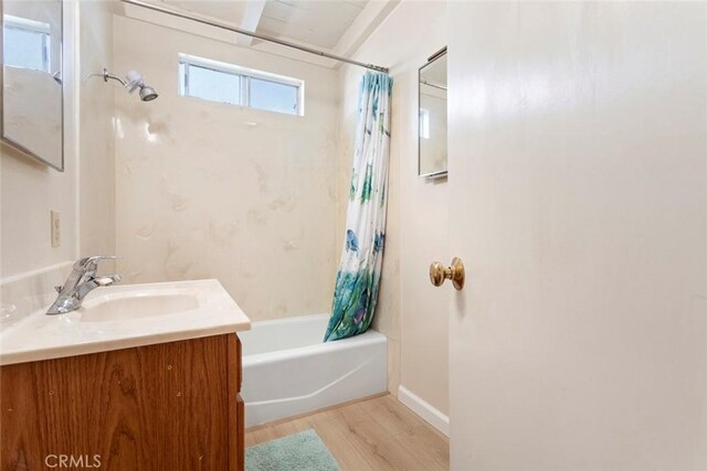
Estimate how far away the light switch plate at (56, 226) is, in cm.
105.9
